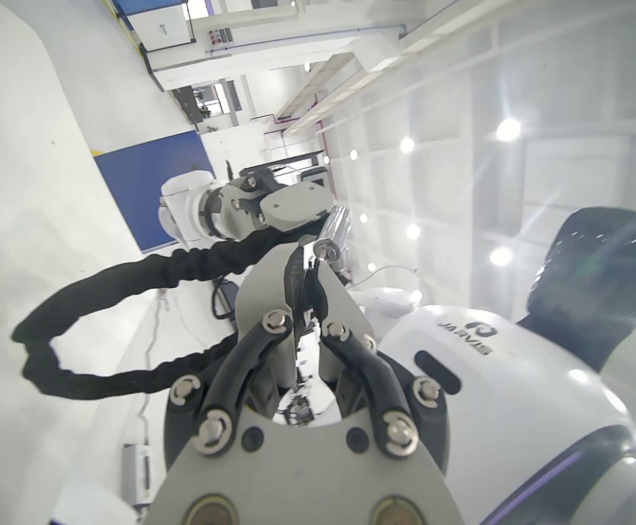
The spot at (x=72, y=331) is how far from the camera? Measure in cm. 29.5 cm.
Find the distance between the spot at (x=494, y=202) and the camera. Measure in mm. 4706 mm.
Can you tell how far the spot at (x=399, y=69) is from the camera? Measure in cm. 499.4 cm.
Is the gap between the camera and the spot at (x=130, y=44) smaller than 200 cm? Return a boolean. False
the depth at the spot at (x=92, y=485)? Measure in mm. 468 mm.
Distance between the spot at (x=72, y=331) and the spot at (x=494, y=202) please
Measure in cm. 589.1 cm.
